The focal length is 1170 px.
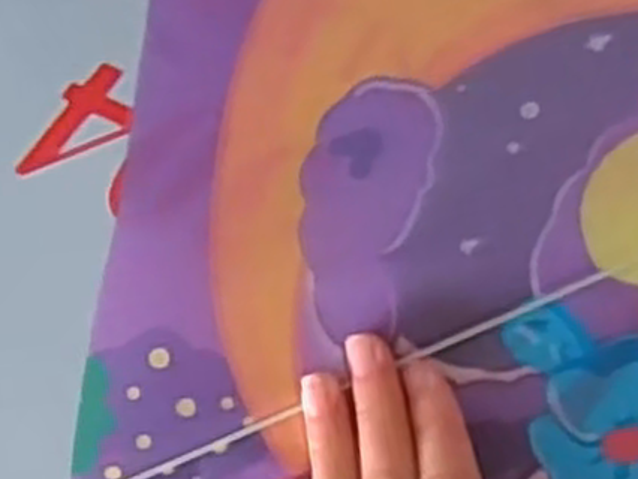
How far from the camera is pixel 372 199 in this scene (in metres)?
0.362

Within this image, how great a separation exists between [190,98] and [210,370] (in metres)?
0.087

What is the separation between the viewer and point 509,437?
1.156ft

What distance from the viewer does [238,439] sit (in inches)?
14.17

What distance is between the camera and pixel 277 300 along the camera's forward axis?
362 millimetres

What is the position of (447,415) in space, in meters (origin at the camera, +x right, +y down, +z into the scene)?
(0.037, 0.051, 0.339)

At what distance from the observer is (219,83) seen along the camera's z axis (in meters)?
0.375

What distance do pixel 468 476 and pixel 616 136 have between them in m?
0.112

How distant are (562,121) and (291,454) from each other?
0.131 meters

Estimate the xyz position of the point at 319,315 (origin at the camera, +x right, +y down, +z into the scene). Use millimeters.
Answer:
(0, 23, 358)

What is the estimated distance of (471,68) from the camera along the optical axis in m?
0.372

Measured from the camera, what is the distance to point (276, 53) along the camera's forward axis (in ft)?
1.232

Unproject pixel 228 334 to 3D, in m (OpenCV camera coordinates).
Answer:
(-0.028, 0.029, 0.358)

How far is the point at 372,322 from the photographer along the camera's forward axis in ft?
1.174

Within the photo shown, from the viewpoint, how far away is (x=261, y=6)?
37.8 centimetres

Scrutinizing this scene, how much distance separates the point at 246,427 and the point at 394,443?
0.163ft

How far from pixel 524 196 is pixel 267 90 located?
0.287 feet

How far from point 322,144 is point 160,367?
0.086 meters
